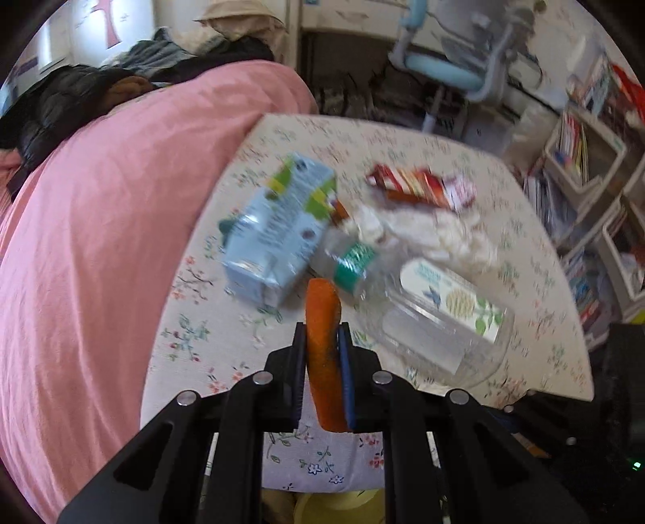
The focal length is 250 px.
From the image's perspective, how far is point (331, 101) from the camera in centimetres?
115.4

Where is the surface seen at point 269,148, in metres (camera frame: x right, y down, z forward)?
(-0.075, -0.173, 0.318)

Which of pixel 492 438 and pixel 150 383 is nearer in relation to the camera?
pixel 492 438

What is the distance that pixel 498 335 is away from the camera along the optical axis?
12.5 centimetres

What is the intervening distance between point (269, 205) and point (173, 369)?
0.493 feet

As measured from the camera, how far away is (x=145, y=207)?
8.04 inches

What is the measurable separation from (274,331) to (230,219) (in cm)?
13.0

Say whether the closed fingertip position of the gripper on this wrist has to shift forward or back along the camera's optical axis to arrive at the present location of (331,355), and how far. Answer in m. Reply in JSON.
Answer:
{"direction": "back", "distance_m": 0.020}

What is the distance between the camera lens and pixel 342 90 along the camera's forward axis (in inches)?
44.69

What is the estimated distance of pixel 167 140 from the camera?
0.829 ft

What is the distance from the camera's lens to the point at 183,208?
0.23 metres

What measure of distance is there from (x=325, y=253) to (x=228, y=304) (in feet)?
0.29

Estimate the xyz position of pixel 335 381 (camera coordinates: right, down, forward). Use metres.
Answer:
(0.006, 0.051, 0.105)

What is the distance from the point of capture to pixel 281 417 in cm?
6.5

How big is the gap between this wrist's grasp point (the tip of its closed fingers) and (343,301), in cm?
7.5

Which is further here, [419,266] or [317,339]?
[419,266]

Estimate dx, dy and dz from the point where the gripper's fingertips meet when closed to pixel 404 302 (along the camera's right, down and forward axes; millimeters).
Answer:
(51, -14, 17)

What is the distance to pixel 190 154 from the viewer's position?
26.0cm

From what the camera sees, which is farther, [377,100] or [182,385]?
[377,100]

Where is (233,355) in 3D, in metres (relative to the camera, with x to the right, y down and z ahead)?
(-0.067, 0.064, 0.169)

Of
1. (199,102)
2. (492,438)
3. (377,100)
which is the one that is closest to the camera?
(492,438)

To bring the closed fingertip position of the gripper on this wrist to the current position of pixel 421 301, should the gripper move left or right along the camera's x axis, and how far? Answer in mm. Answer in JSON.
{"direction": "right", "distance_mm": 61}

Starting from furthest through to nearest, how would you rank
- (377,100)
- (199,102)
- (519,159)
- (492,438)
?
1. (377,100)
2. (519,159)
3. (199,102)
4. (492,438)

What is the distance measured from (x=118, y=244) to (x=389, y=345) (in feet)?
0.85

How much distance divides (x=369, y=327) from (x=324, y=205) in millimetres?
108

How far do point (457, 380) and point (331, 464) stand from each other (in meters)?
0.12

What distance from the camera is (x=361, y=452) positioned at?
13.7 centimetres
